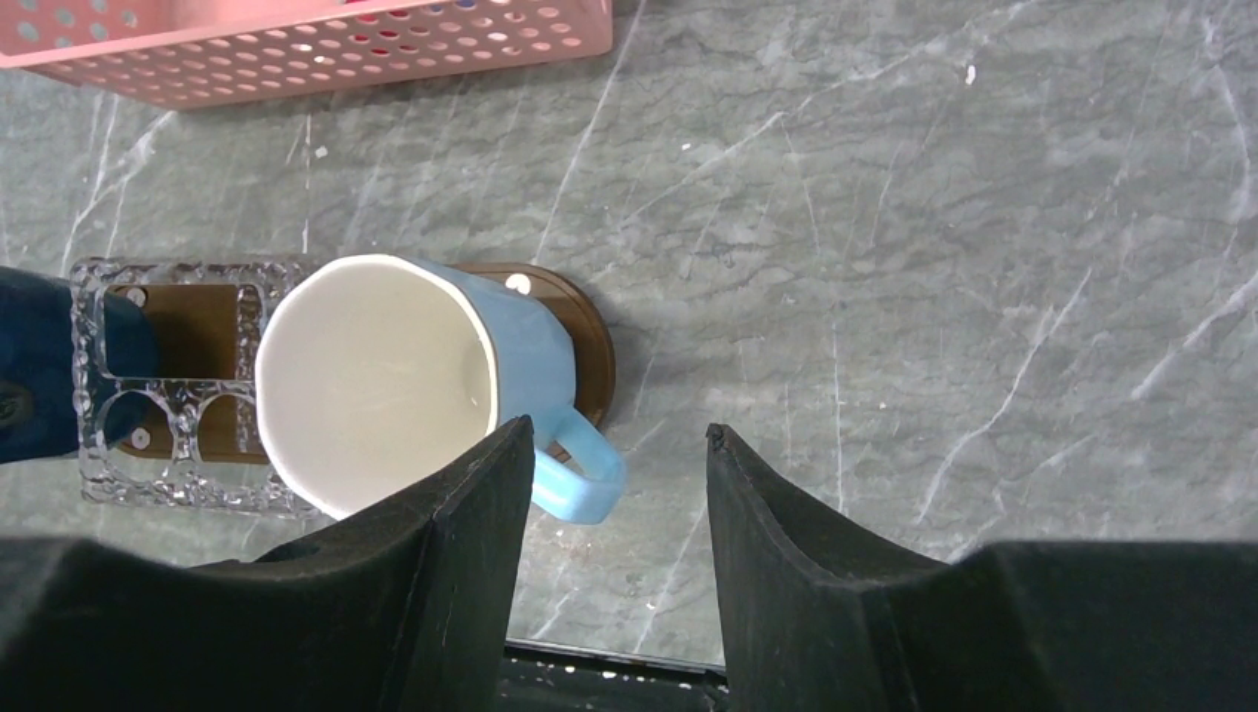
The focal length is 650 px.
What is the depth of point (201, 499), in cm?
24.4
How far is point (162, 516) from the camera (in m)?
0.379
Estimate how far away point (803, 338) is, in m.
0.300
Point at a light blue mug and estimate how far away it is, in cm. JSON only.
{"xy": [413, 355], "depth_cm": 25.5}
